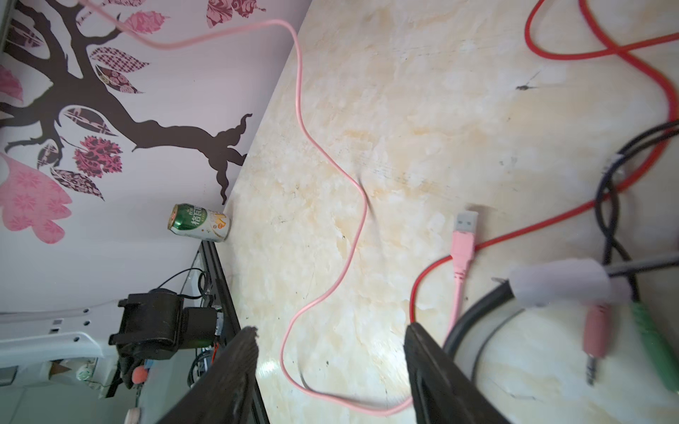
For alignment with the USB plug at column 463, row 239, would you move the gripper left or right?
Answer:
right
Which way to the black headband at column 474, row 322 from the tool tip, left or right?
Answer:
right
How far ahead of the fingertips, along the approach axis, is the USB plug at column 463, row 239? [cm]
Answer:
8.6
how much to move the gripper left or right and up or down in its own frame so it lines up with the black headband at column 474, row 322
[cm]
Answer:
8.4 to the right; 3.2 down
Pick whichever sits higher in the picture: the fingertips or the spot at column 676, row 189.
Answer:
the spot at column 676, row 189
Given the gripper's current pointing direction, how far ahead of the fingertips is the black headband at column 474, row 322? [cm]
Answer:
2.9
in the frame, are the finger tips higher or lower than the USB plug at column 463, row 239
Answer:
lower
